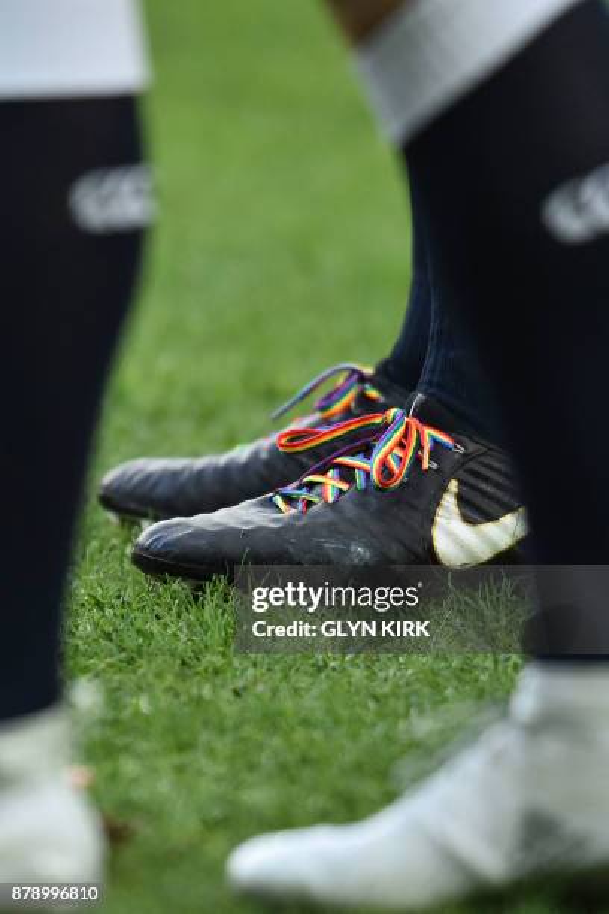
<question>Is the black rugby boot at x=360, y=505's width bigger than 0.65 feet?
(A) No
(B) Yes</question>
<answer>(A) No</answer>
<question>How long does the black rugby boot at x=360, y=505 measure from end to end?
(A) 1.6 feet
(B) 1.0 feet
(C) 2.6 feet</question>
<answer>(B) 1.0 feet</answer>
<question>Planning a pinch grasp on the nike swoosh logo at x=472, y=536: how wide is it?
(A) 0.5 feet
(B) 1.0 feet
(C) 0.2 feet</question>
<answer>(C) 0.2 feet</answer>
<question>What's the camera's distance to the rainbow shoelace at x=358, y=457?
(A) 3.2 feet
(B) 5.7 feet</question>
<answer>(B) 5.7 feet</answer>
